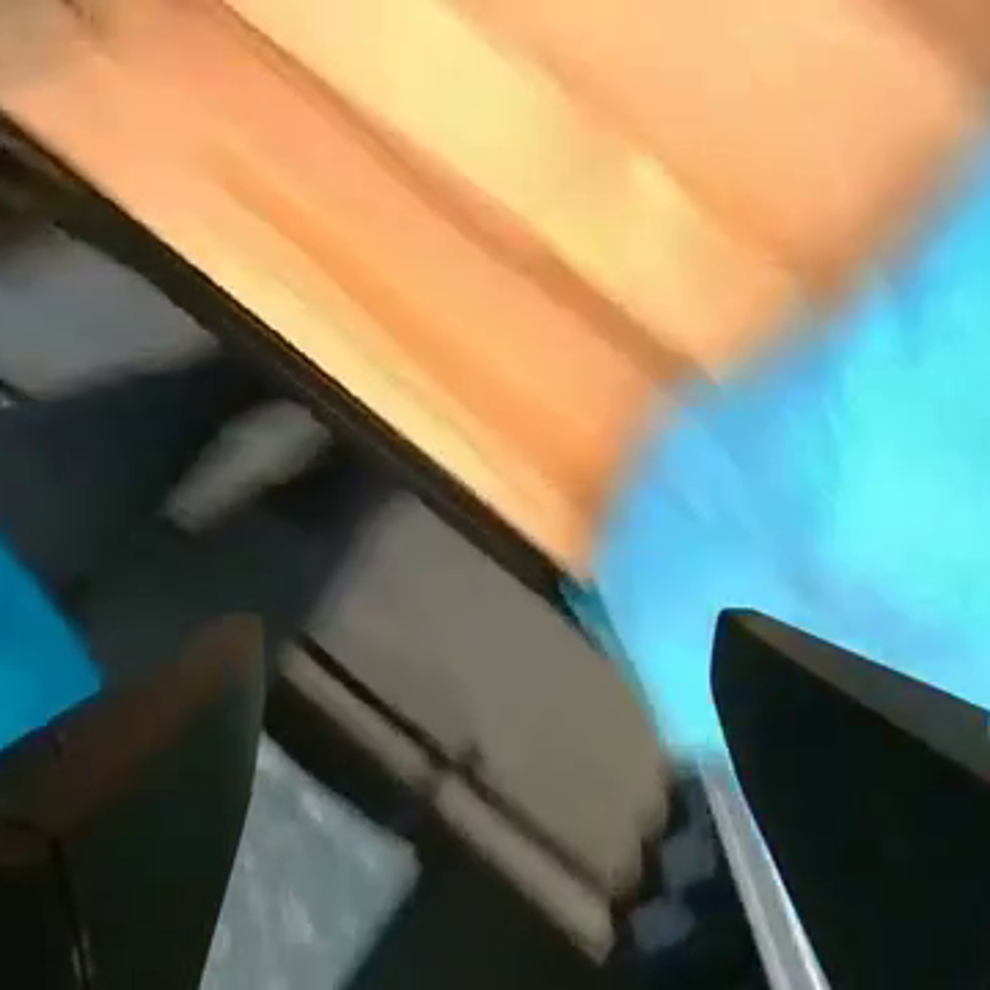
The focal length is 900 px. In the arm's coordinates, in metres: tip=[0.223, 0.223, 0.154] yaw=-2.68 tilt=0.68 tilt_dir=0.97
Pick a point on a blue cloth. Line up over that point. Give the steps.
Blue cloth: at (950, 413)
Where the gripper would land: (847, 234)
Error right in the picture ≈ 0.035 m
Error up in the picture ≈ -0.034 m
Picture right, in the arm's axes = (cos(yaw), sin(yaw)) = (cos(-2.68), sin(-2.68)) = (-0.895, -0.445)
Picture up, in the arm's axes = (-sin(yaw), cos(yaw)) = (0.445, -0.895)
Move = error right × picture right + error up × picture up = 0.035 × (-0.895, -0.445) + (-0.034) × (0.445, -0.895) = (-0.046, 0.015) m
New position = tip + move = (0.223, 0.223) + (-0.046, 0.015) = (0.177, 0.238) m
Distance to move = √((-0.046)² + 0.015²) = 0.048 m
Lined up to begin with (within 0.02 m)? 0.048 ≥ 0.02, so no
